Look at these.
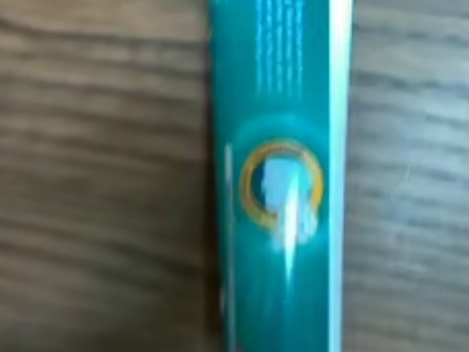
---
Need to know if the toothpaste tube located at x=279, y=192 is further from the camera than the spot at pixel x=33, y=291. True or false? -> false
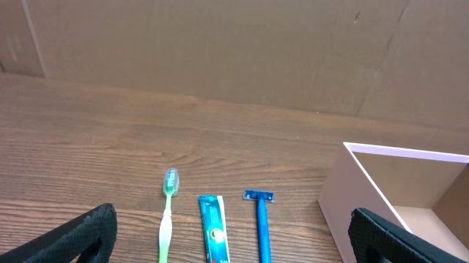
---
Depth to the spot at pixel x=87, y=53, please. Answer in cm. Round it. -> 55 cm
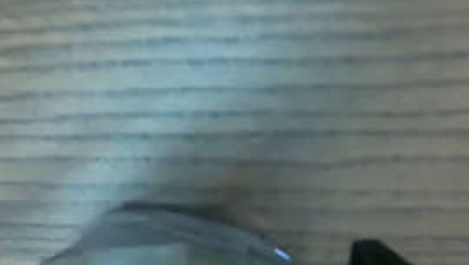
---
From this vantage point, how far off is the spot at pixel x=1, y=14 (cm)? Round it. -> 22 cm
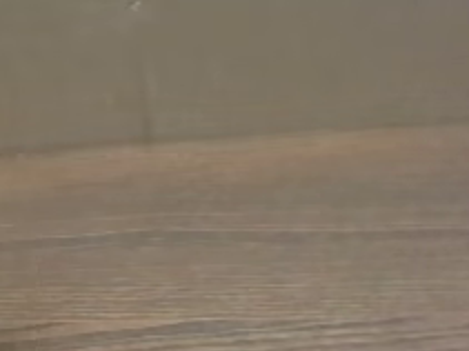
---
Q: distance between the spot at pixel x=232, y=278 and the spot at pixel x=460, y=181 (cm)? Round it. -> 19 cm
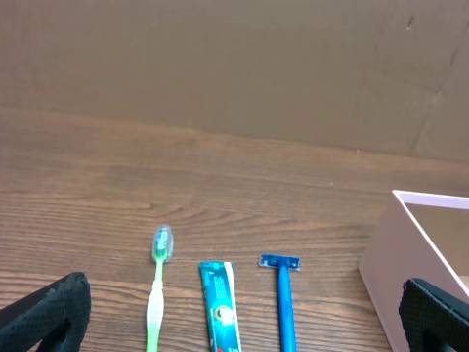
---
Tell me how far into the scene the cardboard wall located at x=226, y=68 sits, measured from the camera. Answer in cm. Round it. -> 55 cm
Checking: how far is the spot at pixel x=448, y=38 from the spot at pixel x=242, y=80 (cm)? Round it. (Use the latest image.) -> 36 cm
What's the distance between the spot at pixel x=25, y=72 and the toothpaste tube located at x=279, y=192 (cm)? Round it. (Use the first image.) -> 6 cm
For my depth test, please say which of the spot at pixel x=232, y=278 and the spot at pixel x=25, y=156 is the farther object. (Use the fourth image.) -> the spot at pixel x=25, y=156
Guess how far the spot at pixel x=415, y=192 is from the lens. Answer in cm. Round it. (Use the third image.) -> 23 cm
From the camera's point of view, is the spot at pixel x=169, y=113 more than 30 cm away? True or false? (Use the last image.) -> true
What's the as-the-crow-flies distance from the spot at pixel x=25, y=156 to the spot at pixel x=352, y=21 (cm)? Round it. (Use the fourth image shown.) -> 30 cm
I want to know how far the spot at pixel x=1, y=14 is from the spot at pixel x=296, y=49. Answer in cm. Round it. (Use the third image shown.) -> 12 cm
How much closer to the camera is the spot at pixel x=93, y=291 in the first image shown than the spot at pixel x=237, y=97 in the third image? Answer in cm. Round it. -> 9 cm
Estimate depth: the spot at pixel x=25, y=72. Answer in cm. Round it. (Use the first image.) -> 14 cm
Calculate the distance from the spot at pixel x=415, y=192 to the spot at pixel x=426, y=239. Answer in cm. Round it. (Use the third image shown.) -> 2 cm
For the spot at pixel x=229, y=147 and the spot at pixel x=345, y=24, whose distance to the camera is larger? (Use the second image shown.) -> the spot at pixel x=345, y=24
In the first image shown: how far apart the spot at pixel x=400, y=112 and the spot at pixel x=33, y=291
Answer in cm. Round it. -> 8 cm
